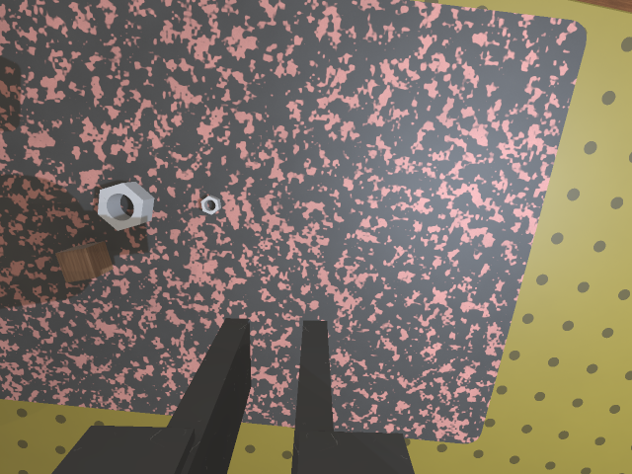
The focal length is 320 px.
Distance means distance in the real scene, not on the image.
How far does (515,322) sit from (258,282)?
223 millimetres

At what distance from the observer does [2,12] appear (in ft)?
0.744

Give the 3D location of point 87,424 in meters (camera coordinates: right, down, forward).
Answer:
(-0.215, 0.176, 0.304)

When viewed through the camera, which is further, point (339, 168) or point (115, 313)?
point (115, 313)

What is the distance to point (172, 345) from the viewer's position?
11.21 inches

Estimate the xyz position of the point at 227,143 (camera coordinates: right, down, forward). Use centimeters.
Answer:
(-6.7, -7.1, 24.6)

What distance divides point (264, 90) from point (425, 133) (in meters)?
0.124

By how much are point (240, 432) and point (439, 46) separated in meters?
0.365

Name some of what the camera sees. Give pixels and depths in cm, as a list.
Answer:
- cube (84,262): 24.3 cm
- nut (205,206): 25.2 cm

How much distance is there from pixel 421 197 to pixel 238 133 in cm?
14.9

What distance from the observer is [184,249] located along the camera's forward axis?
265 millimetres

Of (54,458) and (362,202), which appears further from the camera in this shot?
(54,458)

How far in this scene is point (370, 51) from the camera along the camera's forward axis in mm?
231

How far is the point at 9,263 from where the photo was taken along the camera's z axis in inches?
10.57

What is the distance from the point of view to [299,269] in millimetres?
268

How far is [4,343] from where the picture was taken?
28.5 cm

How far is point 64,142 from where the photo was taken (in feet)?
0.808
